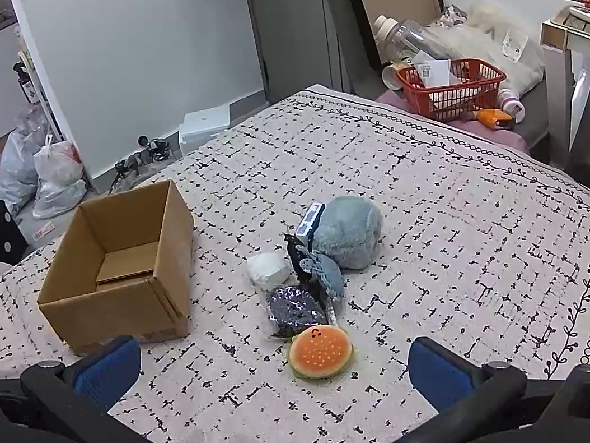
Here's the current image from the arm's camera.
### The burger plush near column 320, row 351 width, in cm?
6.2 centimeters.

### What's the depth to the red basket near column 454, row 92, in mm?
695 millimeters.

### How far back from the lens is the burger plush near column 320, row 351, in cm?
37.6 centimeters.

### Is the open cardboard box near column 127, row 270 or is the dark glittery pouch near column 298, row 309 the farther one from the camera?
The open cardboard box.

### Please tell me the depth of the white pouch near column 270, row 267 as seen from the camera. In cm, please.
48.6 centimeters.

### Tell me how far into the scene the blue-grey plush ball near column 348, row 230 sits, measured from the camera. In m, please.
0.447 meters.

